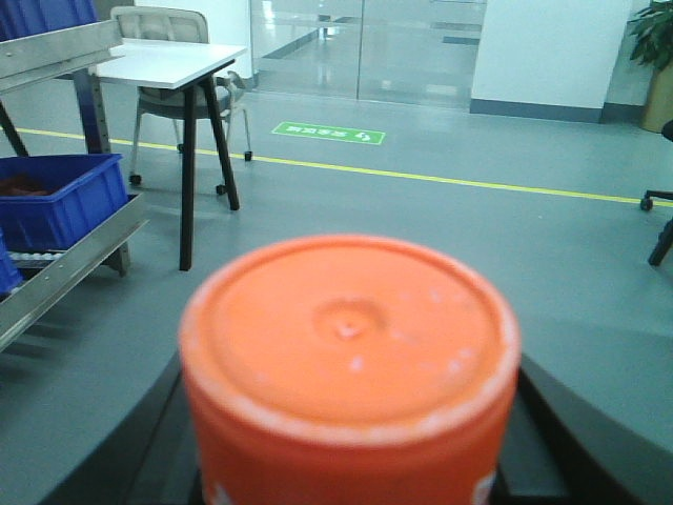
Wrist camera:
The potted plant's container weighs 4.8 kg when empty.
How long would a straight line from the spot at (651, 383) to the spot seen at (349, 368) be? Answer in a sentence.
They're about 1.77 meters apart.
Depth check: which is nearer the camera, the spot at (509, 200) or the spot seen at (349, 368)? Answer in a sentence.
I'd say the spot seen at (349, 368).
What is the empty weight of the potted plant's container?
4.8 kg
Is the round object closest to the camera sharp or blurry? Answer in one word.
Blurry
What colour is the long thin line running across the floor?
It is yellow.
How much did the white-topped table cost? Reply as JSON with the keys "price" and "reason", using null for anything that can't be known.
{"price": null, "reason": "The photo can't show what the table cost."}
